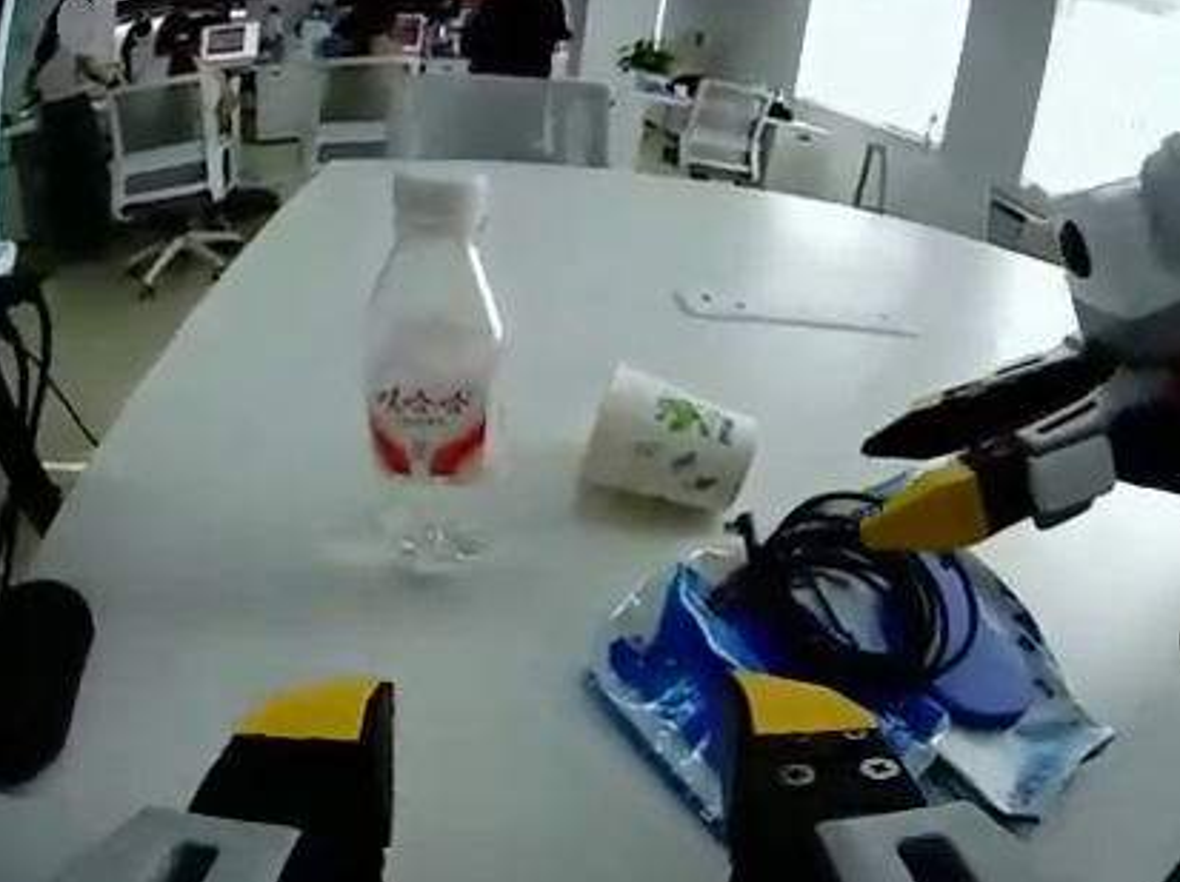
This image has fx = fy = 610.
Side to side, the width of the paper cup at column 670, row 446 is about 5 cm.
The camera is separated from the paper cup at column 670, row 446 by 29 cm.
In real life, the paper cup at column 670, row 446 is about 8 cm long.
